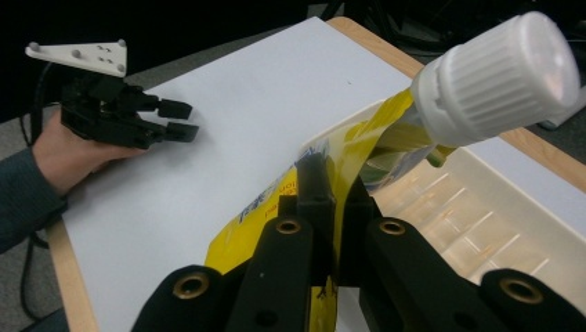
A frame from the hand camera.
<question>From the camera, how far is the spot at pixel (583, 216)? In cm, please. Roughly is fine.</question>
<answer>Roughly 33 cm.</answer>
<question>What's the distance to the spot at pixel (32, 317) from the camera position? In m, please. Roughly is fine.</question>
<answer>The spot at pixel (32, 317) sits about 0.91 m away.</answer>
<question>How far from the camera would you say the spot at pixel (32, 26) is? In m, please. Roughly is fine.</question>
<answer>0.92 m or so.</answer>
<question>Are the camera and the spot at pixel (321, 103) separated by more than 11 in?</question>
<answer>yes</answer>
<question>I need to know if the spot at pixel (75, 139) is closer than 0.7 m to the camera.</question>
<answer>yes</answer>
